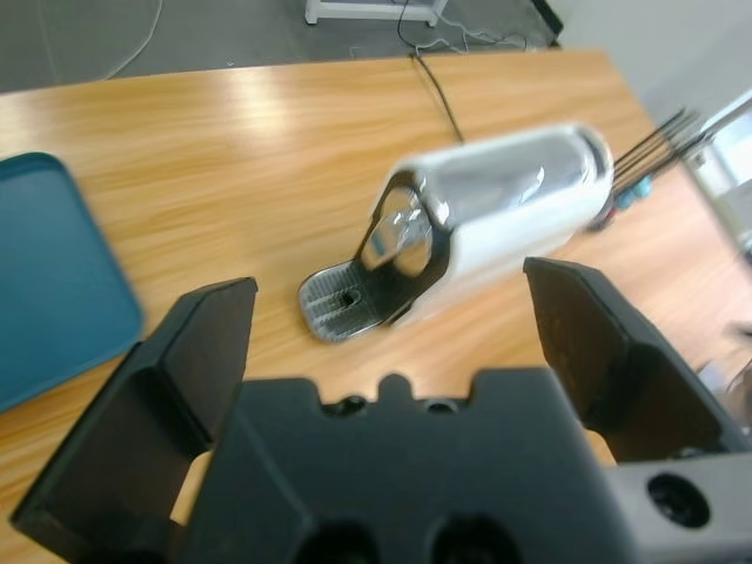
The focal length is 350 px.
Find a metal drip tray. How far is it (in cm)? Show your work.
Location: (337, 308)
Edge pixels: (321, 272), (352, 335)
Apparent span = √((352 - 321)² + (335 - 272)²) = 70 px
Physical span ≈ 8.0 cm
Depth = focal length · physical span / apparent span = 350 · 8.0 / 70 = 40.0 cm
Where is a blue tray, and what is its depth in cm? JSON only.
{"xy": [72, 314], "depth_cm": 32.6}
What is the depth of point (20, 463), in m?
0.28
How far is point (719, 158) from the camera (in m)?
1.60
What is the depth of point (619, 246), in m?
0.64
